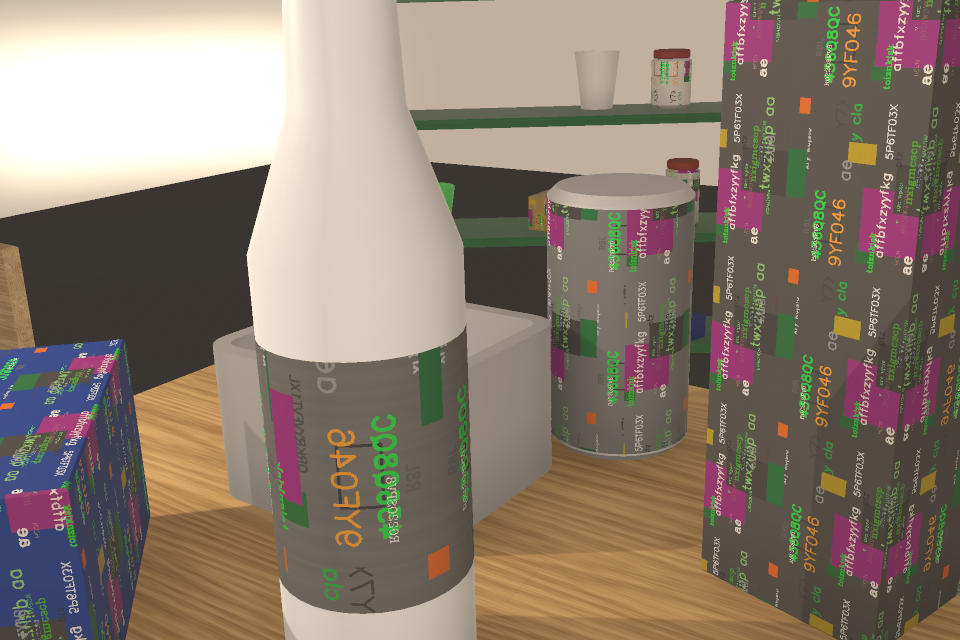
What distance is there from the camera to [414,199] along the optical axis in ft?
0.861

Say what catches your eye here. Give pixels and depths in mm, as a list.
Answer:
- can (620, 312): 437 mm

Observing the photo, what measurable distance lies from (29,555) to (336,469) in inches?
3.55

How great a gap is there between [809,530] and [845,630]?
0.034 meters

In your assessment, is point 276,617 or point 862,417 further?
point 276,617

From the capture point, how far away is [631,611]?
35.0 cm

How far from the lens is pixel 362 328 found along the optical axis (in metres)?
0.259

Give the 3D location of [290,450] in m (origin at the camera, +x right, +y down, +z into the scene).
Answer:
(-0.052, 0.036, 0.276)

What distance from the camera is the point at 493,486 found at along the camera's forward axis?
41.8 cm

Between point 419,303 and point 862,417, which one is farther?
point 862,417

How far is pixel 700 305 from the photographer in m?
3.066

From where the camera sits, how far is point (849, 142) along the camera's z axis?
290 millimetres

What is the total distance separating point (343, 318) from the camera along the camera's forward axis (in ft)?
0.846

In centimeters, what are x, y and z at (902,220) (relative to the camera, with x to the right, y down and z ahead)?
(11.8, -2.8, 28.2)

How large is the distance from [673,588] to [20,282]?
6.268ft

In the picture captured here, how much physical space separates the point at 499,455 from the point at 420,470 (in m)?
0.144

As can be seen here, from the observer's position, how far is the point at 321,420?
0.268 meters
